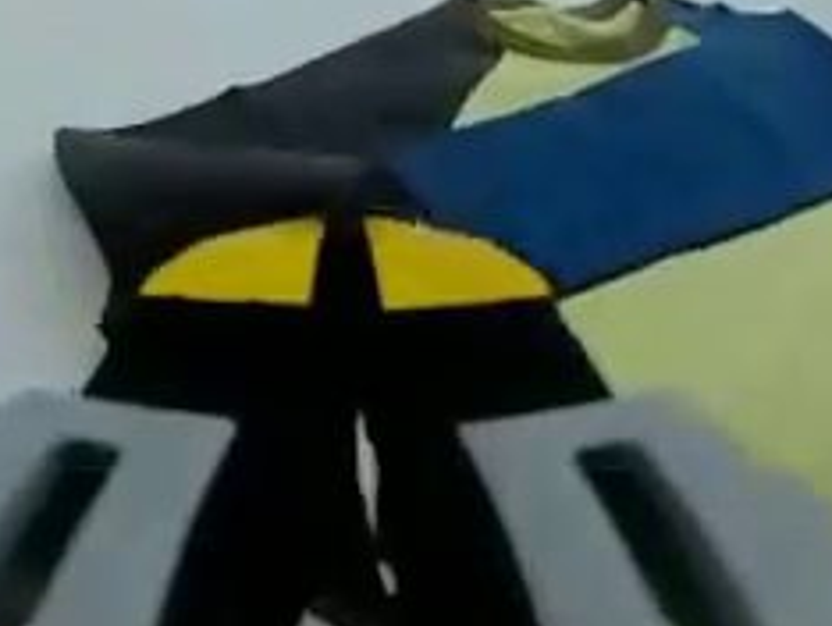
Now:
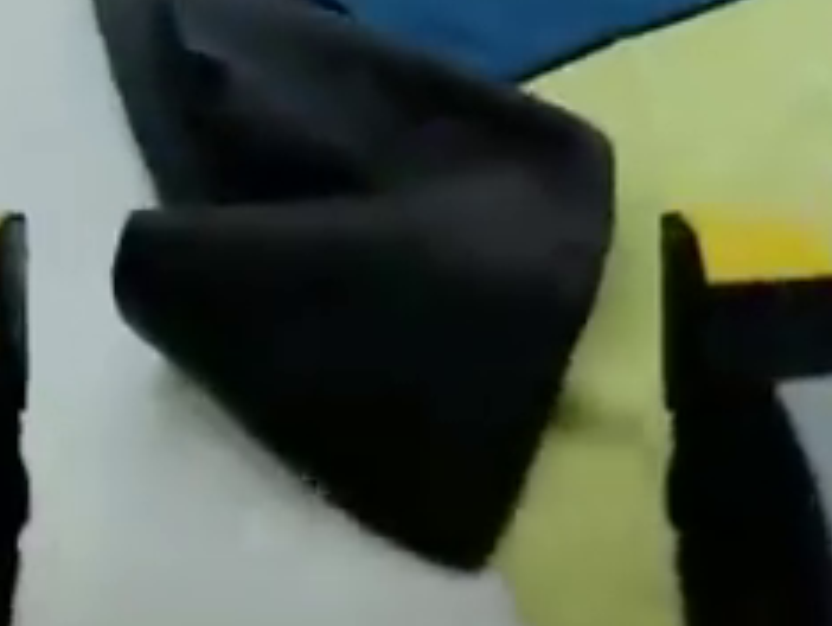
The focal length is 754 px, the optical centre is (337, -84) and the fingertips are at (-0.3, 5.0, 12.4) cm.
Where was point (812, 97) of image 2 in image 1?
[827, 321]
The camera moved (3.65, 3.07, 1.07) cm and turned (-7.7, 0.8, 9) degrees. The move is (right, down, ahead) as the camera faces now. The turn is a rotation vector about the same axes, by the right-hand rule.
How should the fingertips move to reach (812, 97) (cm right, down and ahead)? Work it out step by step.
In image 1: (827, 321)
Lens distortion: too large to triangulate
Estimated depth: about 21.4 cm
Right of the camera: about 16.1 cm
Down from the camera: about 6.2 cm
From the fingertips = (right, down, depth) - fingertips = (16.1, 6.2, 21.4) - (-0.3, 5.0, 12.4) = (16.4, 1.2, 9.0) cm
Is that point where the fingertips would close? no
